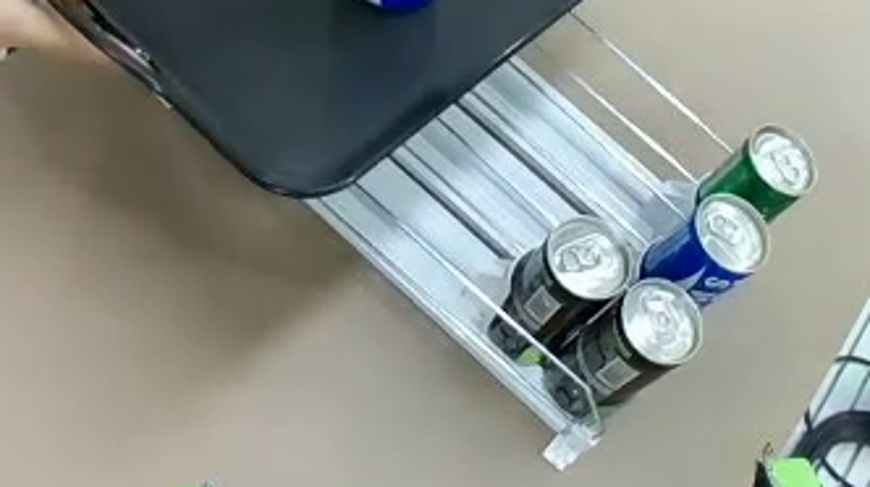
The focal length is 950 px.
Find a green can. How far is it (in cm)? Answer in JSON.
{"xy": [771, 168], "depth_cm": 56.7}
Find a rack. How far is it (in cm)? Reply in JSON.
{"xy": [567, 132], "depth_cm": 71.2}
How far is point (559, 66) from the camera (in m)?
0.747
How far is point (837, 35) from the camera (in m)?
0.868
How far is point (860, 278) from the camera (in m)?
0.738
